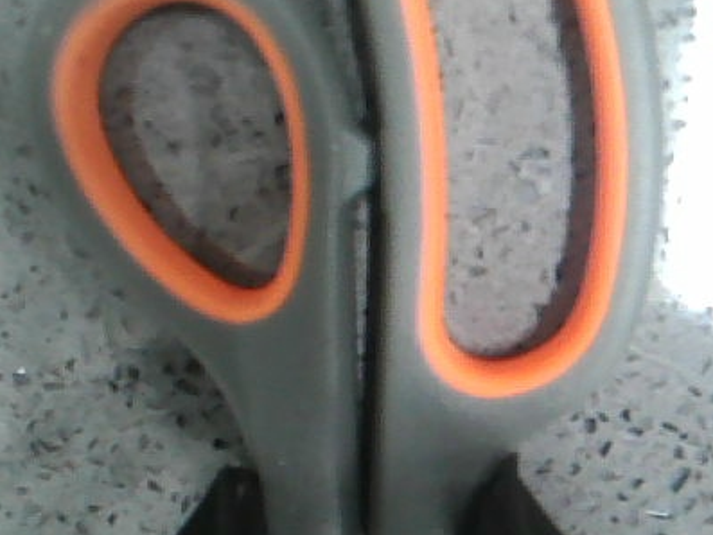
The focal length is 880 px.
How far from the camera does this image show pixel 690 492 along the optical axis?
0.120 metres

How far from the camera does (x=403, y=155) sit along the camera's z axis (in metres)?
0.102

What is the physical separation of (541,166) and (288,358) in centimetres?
4.1

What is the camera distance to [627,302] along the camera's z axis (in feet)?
0.352

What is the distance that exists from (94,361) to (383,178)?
52 millimetres

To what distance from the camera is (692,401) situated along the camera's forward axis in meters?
0.118

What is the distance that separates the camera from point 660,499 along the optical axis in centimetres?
12.1

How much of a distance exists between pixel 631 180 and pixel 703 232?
16mm

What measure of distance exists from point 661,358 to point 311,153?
0.055 metres

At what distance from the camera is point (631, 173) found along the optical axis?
0.105 m

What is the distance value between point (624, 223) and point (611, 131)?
11 millimetres

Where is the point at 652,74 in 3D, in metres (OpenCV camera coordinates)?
(0.035, -0.023, 0.104)

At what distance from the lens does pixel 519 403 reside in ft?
0.348

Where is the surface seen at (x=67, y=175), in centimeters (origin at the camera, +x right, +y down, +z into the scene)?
(-3.5, -1.1, 10.7)

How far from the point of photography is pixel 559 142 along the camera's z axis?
11.4cm

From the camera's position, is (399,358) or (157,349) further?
(157,349)

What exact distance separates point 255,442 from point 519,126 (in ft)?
0.172

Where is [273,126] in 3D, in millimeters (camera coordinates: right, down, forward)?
(-11, -19, 118)

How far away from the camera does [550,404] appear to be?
10.7 cm

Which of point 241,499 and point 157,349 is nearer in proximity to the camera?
point 241,499
